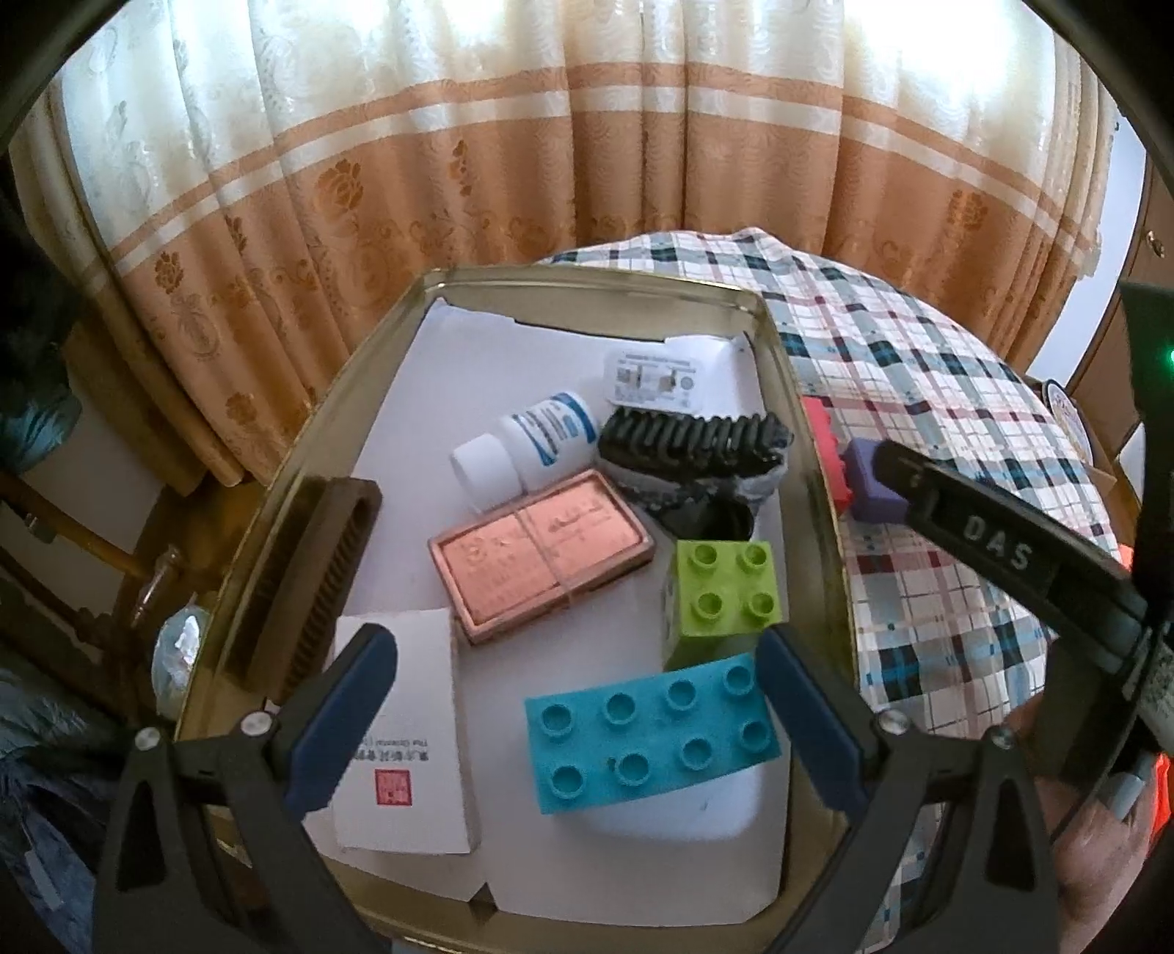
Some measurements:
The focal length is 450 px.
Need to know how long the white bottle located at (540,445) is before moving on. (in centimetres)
5.8

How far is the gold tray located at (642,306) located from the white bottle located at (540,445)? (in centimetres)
12.9

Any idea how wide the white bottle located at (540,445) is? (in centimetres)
3.1

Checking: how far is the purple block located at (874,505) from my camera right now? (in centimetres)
17.6

